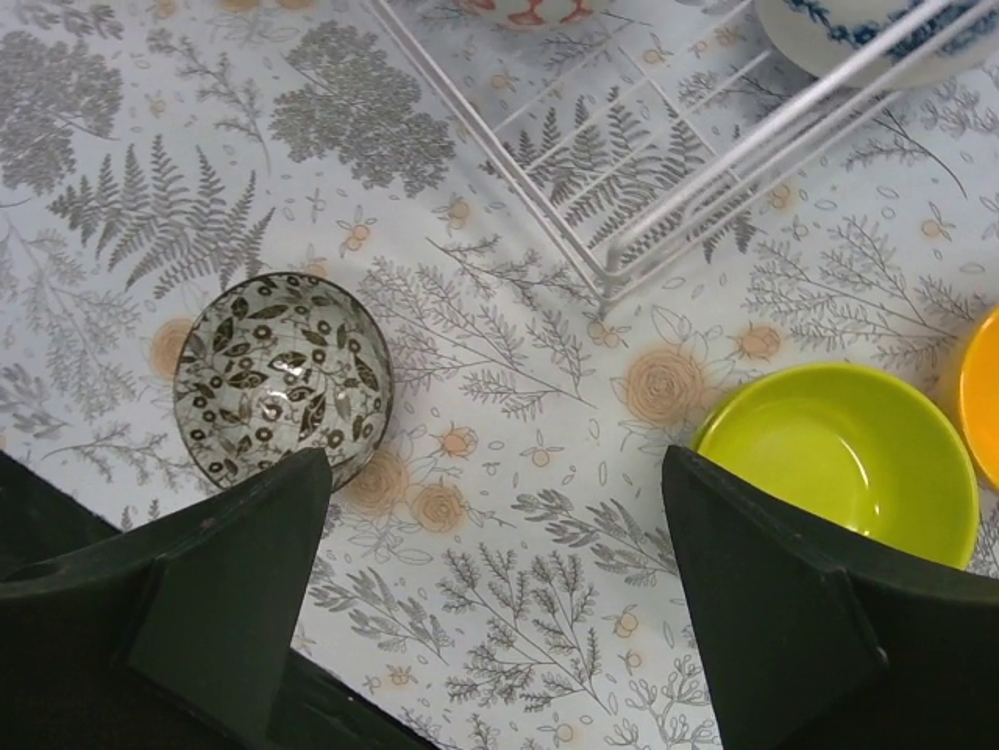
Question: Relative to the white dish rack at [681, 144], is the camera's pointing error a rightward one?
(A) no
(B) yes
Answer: A

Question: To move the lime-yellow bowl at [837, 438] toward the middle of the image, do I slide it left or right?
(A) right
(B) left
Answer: B

